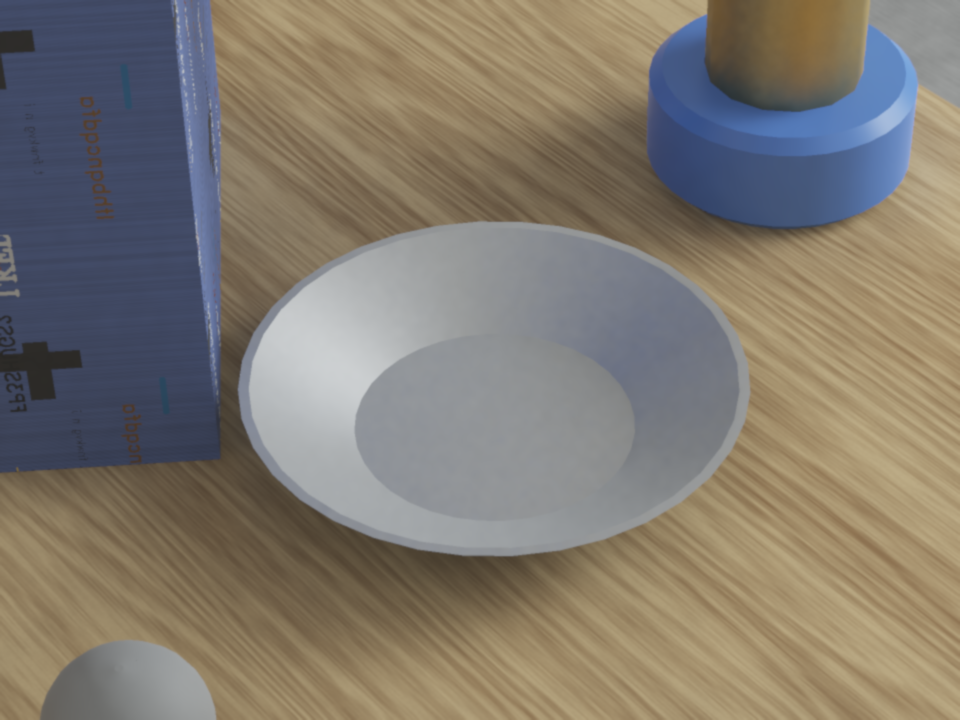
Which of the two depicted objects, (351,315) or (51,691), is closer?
(51,691)

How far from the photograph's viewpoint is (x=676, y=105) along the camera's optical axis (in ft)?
2.635

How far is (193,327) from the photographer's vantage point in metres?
0.699

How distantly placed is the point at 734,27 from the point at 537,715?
0.240m

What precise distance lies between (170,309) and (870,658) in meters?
0.207

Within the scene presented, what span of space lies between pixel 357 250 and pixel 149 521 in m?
0.110

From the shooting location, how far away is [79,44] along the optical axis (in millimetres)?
638

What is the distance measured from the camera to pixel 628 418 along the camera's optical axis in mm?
737

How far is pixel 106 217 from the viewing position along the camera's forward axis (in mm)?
673

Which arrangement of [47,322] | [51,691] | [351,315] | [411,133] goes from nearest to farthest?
1. [51,691]
2. [47,322]
3. [351,315]
4. [411,133]

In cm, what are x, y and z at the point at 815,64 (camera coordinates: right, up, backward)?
(10.2, 9.0, -78.8)

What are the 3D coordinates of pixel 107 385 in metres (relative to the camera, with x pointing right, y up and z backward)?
(-0.102, -0.007, -0.710)

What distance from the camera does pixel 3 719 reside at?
658 millimetres

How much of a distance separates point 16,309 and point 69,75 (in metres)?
0.077

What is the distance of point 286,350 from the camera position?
0.741 metres

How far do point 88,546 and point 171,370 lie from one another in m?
0.053

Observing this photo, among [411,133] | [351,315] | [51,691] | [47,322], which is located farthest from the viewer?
[411,133]

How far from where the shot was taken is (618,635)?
0.677 m

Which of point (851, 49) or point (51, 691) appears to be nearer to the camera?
point (51, 691)

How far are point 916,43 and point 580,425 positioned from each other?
1834 mm

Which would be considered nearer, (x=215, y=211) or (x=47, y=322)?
(x=47, y=322)

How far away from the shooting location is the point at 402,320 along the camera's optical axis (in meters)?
0.764

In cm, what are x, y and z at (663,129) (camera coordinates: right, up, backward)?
(5.8, 7.2, -81.0)
